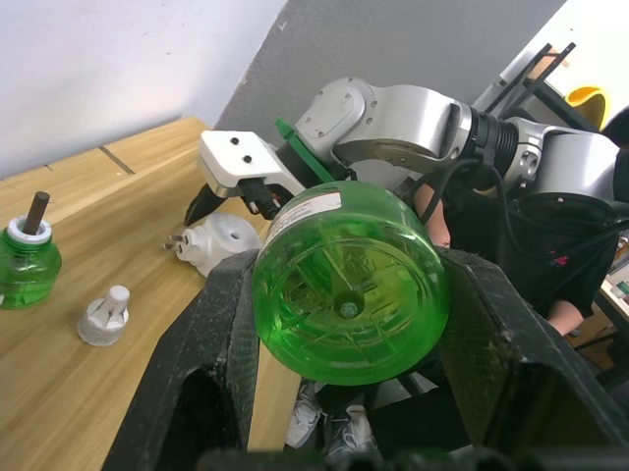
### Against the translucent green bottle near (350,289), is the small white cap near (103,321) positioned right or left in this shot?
left

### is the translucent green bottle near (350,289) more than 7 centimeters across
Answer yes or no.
no

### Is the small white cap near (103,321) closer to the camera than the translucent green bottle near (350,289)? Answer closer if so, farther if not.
farther

